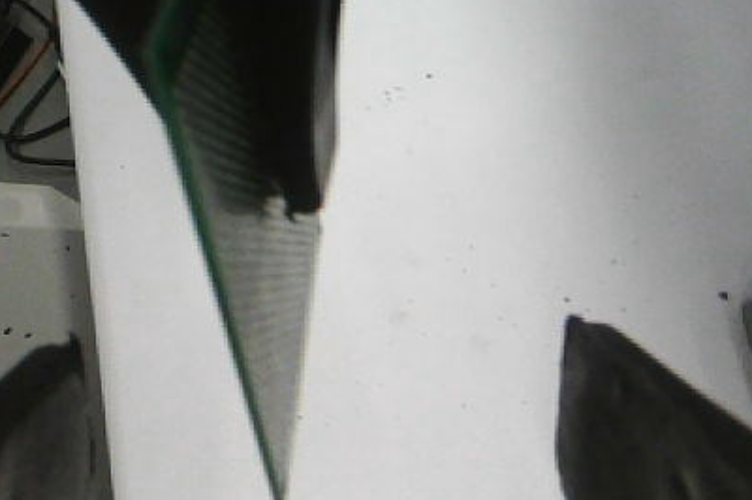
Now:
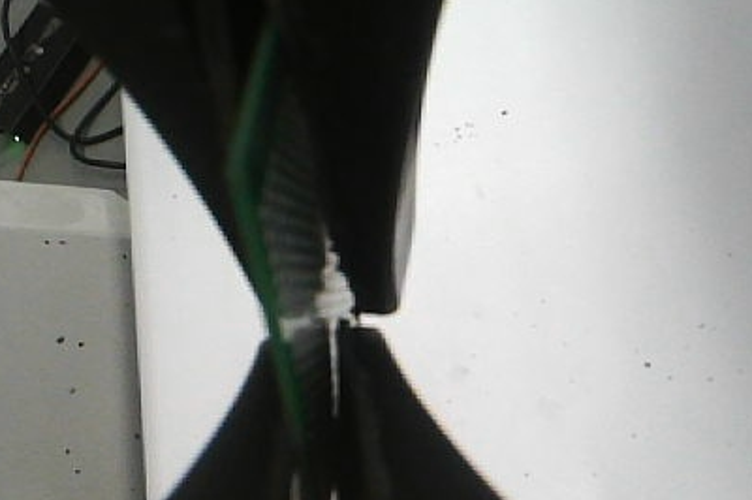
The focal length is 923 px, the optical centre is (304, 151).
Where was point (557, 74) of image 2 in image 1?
[477, 39]
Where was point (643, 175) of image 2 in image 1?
[558, 128]
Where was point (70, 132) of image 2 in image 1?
[4, 131]
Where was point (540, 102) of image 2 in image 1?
[463, 65]
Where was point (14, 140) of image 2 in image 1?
out of view
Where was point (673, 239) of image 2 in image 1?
[586, 185]
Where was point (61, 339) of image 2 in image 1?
[8, 330]
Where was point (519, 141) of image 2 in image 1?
[445, 102]
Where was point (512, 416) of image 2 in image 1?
[446, 353]
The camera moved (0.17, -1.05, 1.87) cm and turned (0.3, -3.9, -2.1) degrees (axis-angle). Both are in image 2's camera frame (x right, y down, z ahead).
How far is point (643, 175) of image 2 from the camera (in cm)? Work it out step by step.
Same point in image 1: (558, 128)
Lens distortion: small
Corrected for the turn = (558, 128) rotated by (-0.3, 3.9, 2.1) degrees = (628, 143)
Disparity in y = 143 − 175 = -32 px
Pixels from centre = 143 − 151 = -8 px
Depth = (focal length × move down − pixels from centre × move ahead) / disparity = (923 × (-1.05) − (-8) × 1.87) / (-32) = (-969.15 − (-14.96)) / (-32) = -954.19 / (-32) = 29.8 cm
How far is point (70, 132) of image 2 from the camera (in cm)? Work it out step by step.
Same point in image 1: (4, 131)
Lens distortion: small
Corrected for the turn = (4, 131) rotated by (-0.3, 3.9, 2.1) degrees = (73, 127)
Disparity in y = 127 − 132 = -5 px, too small to triangulate
Depth by eye ≈ 121.2 cm
